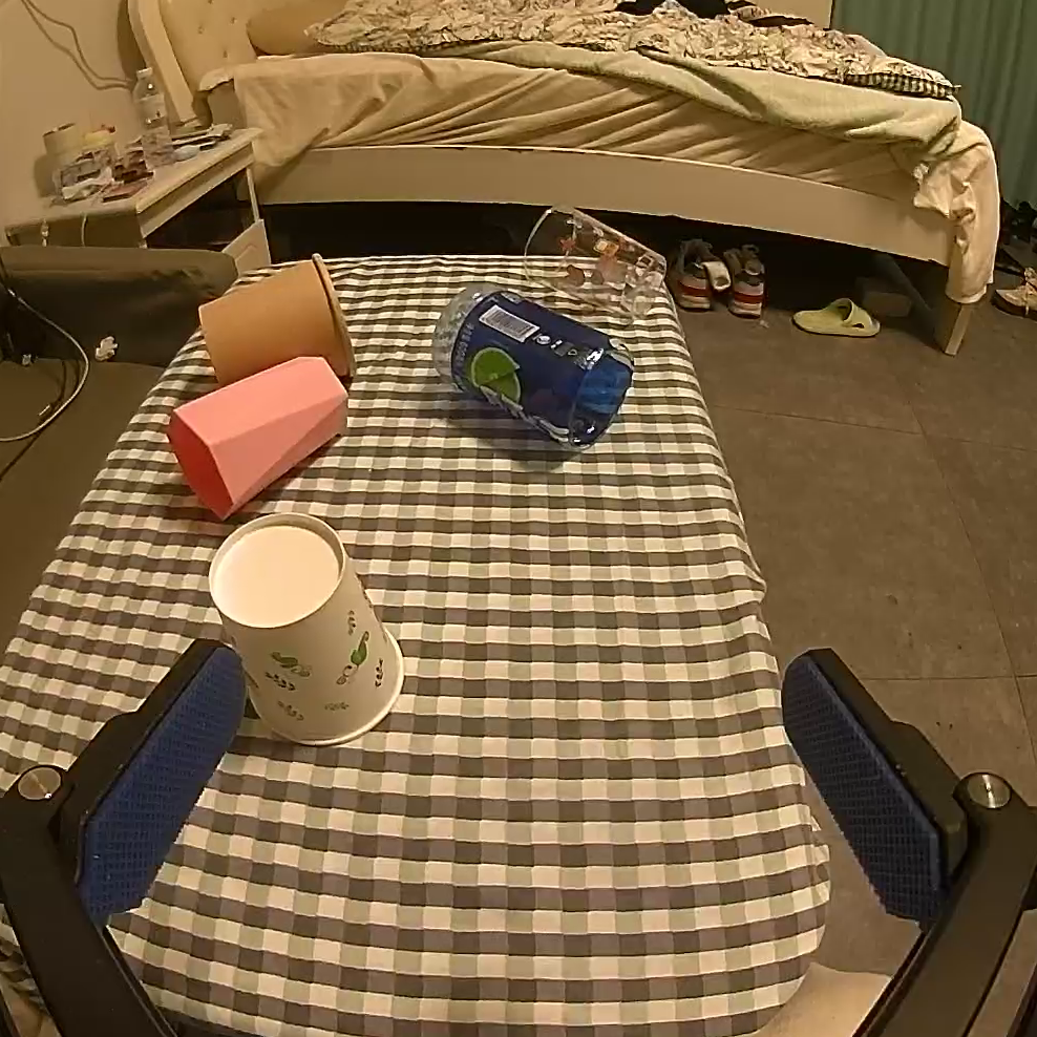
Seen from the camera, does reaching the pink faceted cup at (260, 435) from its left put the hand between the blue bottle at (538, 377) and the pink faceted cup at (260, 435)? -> no
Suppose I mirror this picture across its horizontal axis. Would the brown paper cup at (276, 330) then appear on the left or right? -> left
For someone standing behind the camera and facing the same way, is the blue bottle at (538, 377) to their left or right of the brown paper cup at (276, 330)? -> right
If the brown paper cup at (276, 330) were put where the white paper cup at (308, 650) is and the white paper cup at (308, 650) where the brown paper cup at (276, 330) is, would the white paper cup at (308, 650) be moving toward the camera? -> no
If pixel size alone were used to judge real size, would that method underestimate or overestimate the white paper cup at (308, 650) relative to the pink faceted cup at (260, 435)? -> overestimate
